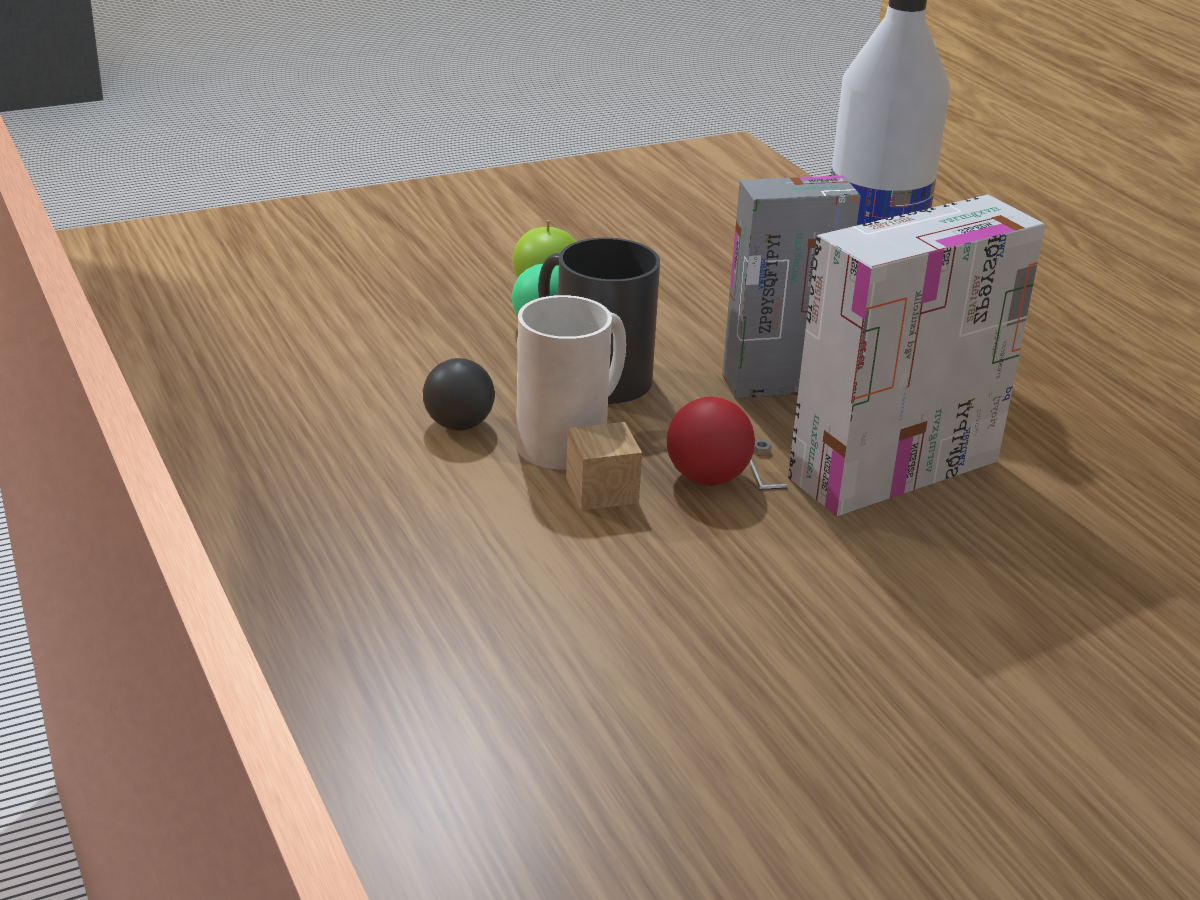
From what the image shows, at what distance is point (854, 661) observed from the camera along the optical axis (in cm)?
106.6

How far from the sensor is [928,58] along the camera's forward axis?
4.281 feet

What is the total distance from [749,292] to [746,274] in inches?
0.63

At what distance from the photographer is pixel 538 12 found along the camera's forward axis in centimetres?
454.2

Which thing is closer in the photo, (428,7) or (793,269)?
(793,269)

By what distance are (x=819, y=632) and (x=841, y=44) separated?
3569 mm

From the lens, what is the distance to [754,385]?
1.347 meters

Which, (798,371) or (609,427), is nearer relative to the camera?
(609,427)

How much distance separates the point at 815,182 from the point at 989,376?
20.9 centimetres

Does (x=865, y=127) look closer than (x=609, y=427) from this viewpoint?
No

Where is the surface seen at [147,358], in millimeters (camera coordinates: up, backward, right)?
(77, -1370, -381)

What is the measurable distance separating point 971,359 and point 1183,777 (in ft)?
1.157

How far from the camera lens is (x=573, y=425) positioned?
1.229 meters

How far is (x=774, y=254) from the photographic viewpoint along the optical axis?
128.6 cm

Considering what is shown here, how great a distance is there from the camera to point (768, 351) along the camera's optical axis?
133.3cm

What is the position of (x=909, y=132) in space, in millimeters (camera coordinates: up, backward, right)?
(257, -1316, 250)

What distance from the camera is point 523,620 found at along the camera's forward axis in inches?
42.87
